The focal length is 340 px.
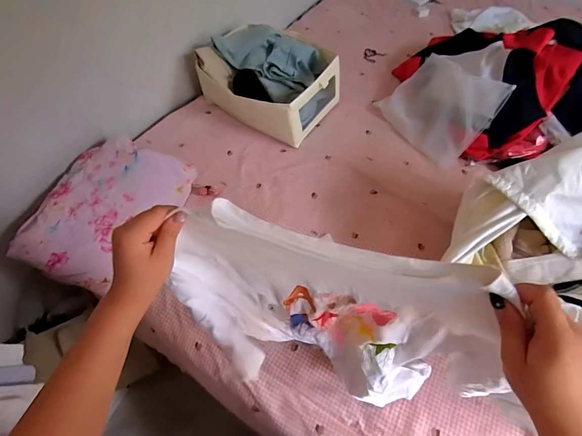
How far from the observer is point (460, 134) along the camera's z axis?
100.5 centimetres

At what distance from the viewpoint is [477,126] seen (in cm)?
98.5

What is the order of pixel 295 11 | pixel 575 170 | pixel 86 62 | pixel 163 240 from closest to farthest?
pixel 163 240
pixel 575 170
pixel 86 62
pixel 295 11

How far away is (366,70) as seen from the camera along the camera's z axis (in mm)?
1309

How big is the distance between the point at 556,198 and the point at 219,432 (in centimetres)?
117.4

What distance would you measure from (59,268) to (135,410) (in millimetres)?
615

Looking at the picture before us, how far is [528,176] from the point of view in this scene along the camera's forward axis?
0.650 metres

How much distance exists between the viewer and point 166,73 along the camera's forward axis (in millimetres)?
1169

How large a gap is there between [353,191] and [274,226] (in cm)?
68.9

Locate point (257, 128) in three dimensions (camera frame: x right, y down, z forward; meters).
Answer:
(-0.107, -0.288, 1.110)

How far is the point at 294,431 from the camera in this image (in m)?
0.684

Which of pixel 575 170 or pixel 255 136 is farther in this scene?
pixel 255 136

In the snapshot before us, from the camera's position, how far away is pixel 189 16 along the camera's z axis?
1204 millimetres

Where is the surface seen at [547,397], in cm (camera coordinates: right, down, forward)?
(18.9, 13.2, 25.4)

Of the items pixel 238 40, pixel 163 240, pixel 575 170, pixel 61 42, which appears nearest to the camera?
pixel 163 240

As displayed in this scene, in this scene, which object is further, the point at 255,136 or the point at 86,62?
the point at 255,136

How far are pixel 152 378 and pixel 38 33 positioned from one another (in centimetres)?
104.3

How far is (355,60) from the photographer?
1.351 metres

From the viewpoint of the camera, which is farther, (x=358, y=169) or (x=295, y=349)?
(x=358, y=169)

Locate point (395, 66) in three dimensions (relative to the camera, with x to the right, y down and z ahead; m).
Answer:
(0.392, -0.568, 1.292)

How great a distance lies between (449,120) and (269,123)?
53.9cm

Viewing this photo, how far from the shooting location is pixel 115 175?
90.3 centimetres

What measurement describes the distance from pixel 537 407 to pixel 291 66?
1073 millimetres
